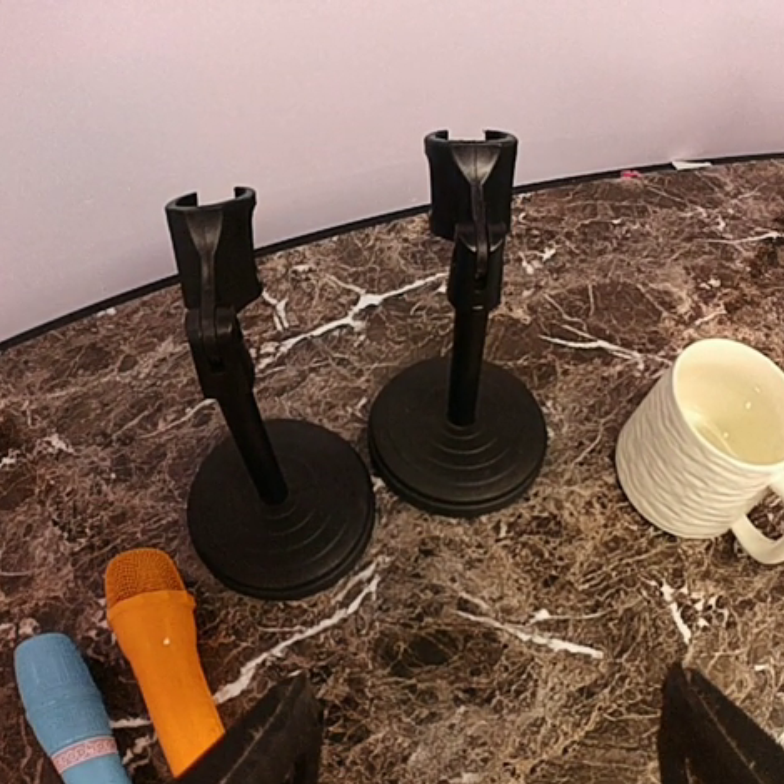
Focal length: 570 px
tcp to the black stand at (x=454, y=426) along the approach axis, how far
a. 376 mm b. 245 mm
b
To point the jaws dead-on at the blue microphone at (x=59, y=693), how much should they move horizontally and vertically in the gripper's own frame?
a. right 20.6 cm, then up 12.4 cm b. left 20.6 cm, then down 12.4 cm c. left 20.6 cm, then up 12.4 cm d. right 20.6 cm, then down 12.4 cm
b
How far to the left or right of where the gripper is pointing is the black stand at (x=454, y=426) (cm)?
left 1.7 cm
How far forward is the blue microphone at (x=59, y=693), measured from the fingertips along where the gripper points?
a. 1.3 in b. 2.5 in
b
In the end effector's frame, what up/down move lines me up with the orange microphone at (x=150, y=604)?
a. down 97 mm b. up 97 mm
a
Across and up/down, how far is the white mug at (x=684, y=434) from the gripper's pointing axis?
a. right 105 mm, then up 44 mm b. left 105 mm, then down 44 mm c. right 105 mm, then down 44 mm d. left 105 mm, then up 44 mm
c
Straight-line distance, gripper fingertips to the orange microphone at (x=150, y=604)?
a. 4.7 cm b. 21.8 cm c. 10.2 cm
b
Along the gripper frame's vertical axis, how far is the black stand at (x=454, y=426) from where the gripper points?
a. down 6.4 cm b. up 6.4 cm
a
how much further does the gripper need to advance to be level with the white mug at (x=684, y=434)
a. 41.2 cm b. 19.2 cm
b
